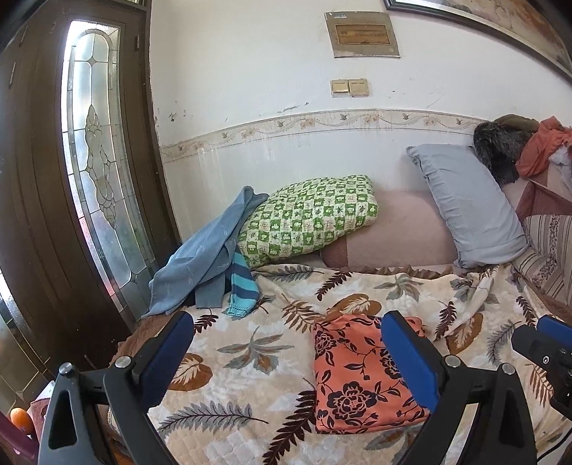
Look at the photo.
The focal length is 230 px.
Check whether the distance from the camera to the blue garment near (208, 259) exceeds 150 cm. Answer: no
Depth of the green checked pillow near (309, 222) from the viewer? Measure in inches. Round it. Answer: 31
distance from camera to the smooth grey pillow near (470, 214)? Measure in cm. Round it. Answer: 63
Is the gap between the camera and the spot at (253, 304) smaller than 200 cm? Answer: yes
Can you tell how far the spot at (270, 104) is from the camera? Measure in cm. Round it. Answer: 100
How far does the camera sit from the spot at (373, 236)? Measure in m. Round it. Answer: 0.80
